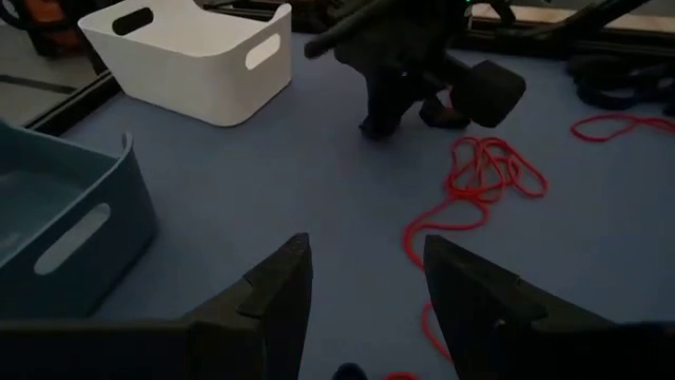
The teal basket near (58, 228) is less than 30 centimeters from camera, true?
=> yes
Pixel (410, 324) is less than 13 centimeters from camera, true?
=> no
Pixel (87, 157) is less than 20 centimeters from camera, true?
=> no
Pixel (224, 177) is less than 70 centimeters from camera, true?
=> yes
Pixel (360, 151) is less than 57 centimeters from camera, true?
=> yes
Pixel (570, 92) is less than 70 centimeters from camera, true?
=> yes
